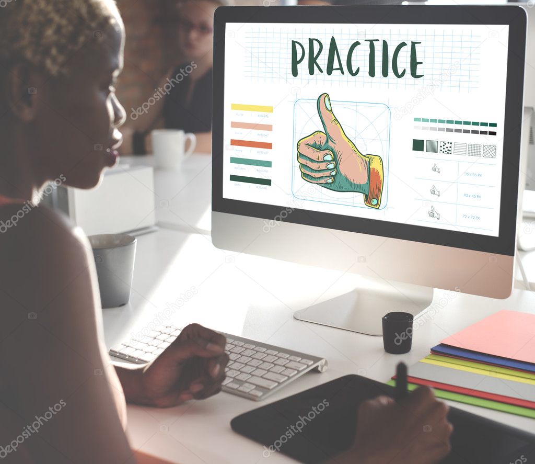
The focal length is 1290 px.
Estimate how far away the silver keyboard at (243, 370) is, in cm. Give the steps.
Edge pixels: (110, 349), (326, 366)
Actual span ≈ 32.8 cm
Apparent span = √((326 − 110)² + (366 − 349)²) = 217 px
Distance from the camera = focal length × actual span / apparent span = 1290 × 32.8 / 217 = 195.0 cm
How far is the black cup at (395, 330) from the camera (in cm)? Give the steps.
Edge pixels: (397, 311), (397, 354)
Actual span ≈ 6.7 cm
Apparent span = 354 − 311 = 43 px
Distance from the camera = focal length × actual span / apparent span = 1290 × 6.7 / 43 = 201.0 cm
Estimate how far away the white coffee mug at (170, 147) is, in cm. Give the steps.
Edge pixels: (151, 146), (195, 146)
Actual span ≈ 11.8 cm
Apparent span = 195 − 151 = 44 px
Distance from the camera = focal length × actual span / apparent span = 1290 × 11.8 / 44 = 346.0 cm
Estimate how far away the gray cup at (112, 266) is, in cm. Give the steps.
Edge pixels: (110, 234), (124, 305)
Actual span ≈ 12.4 cm
Apparent span = √((124 − 110)² + (305 − 234)²) = 72 px
Distance from the camera = focal length × actual span / apparent span = 1290 × 12.4 / 72 = 222.2 cm
